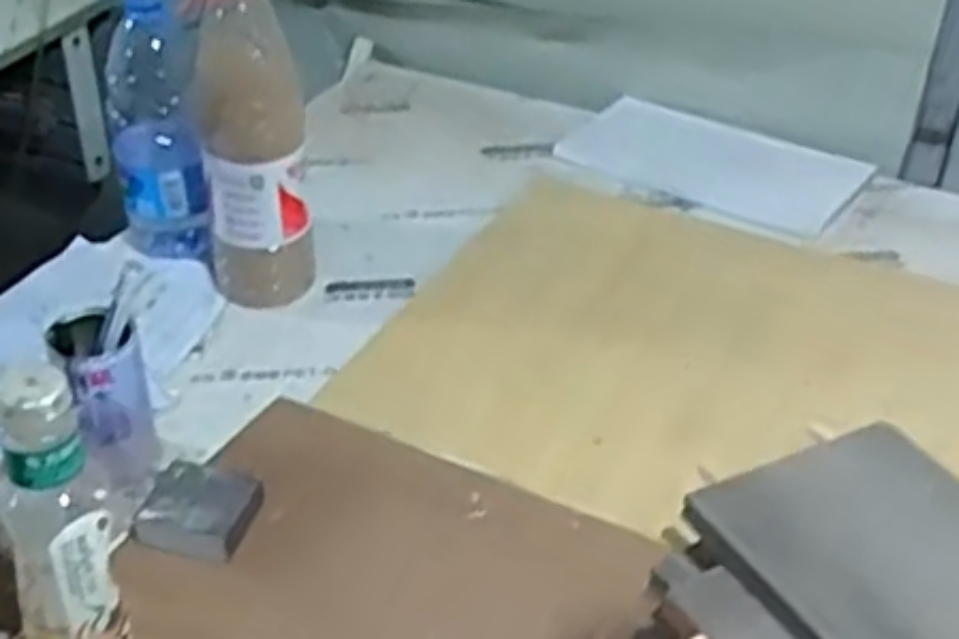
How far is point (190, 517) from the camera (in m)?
0.805
